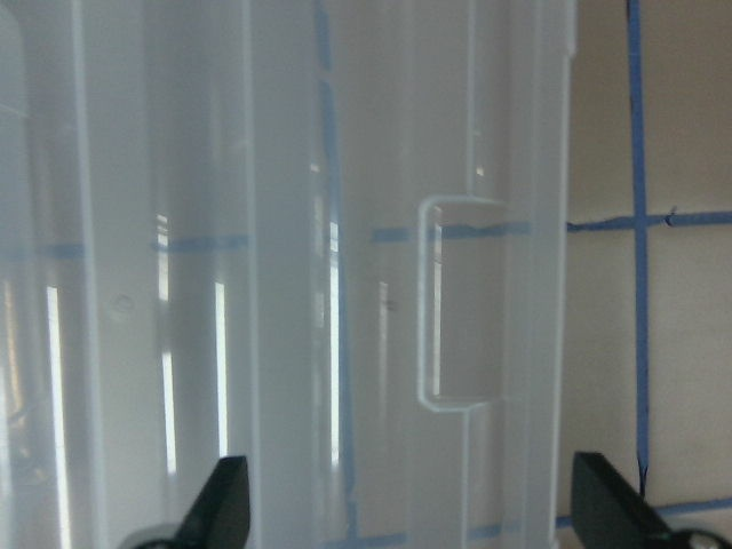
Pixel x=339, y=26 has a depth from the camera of 14.9 in.
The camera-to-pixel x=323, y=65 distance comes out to 15.0 in.
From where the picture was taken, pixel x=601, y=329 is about 16.4 in away.
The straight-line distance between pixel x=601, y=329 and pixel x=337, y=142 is 9.9 in.
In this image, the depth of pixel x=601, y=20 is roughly 15.5 in.
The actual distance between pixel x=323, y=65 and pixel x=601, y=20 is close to 8.3 in.
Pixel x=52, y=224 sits 14.7 in from the camera.
